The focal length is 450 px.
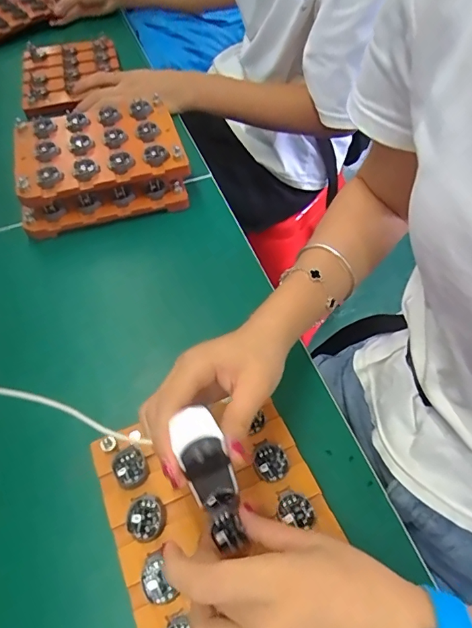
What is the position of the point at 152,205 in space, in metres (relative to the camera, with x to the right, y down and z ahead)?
(-0.098, -0.127, 0.526)

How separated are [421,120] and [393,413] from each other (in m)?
0.244

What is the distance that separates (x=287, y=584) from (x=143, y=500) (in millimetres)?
139

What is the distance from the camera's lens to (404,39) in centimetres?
25.8

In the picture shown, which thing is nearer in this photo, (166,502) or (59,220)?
(166,502)

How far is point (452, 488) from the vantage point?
35.7cm

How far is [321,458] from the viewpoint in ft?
1.202

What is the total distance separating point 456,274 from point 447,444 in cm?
17.6

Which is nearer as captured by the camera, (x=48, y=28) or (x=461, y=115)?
(x=461, y=115)

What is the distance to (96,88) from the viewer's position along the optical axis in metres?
0.630

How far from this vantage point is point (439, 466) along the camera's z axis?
365 mm

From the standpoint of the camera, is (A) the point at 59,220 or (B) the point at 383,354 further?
(A) the point at 59,220

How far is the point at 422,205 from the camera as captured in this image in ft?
0.883

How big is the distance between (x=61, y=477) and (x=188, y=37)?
1063 millimetres

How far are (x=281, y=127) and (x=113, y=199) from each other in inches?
12.27

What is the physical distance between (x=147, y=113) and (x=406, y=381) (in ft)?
1.439

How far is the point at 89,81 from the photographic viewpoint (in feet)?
2.083

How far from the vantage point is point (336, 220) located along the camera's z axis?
15.39 inches

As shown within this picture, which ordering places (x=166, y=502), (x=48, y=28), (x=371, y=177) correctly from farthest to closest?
(x=48, y=28) > (x=371, y=177) > (x=166, y=502)

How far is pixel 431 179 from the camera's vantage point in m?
0.258

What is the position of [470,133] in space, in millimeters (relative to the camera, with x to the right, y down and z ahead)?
(119, -92, 229)

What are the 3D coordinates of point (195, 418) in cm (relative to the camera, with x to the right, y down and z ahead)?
(-2.3, 5.8, 25.1)

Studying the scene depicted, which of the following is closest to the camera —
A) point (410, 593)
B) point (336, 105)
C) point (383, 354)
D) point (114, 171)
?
point (410, 593)
